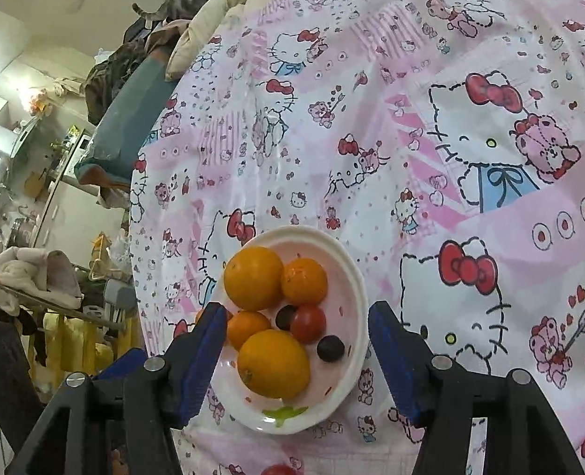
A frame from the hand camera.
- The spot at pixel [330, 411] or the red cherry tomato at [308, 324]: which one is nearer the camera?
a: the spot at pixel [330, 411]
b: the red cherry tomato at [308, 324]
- a
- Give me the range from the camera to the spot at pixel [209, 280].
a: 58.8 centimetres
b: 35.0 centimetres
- b
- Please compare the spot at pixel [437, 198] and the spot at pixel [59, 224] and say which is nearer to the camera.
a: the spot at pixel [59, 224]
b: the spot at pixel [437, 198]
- b
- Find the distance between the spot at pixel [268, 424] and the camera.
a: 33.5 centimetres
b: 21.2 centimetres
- b
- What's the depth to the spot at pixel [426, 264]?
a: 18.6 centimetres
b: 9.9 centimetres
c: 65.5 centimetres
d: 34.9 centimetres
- a
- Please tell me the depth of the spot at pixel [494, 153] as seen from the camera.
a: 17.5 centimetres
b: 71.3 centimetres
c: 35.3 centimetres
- a
